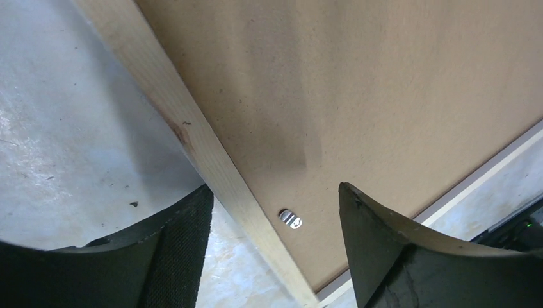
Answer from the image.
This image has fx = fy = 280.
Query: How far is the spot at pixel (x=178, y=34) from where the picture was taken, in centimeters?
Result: ~10.6 cm
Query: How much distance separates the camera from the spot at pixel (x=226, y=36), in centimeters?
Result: ~11.5 cm
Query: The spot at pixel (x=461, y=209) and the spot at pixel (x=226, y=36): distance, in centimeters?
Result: ~35.3 cm
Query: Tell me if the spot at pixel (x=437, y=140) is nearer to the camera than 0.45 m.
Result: yes
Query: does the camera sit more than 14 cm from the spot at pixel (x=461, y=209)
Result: yes
